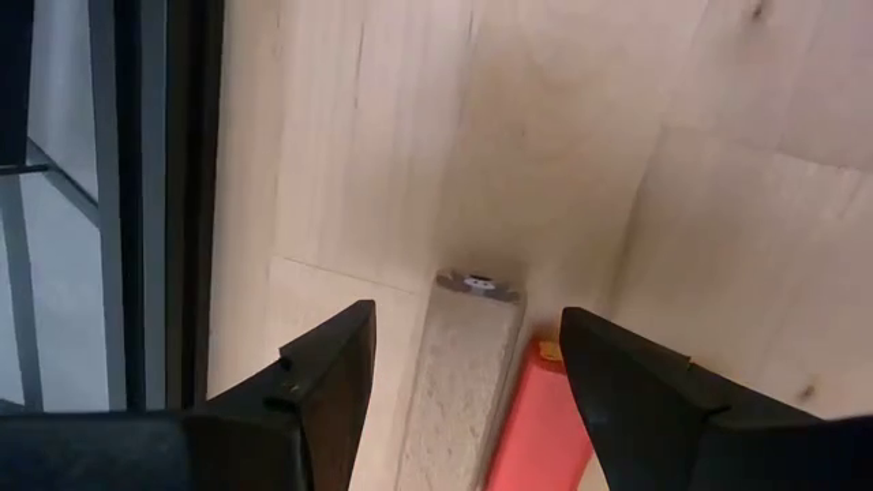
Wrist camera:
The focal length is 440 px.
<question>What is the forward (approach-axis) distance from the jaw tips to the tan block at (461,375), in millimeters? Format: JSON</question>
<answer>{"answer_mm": 8}</answer>
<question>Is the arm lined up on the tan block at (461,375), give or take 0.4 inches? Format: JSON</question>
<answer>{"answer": false}</answer>
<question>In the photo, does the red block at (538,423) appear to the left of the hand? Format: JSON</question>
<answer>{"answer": false}</answer>
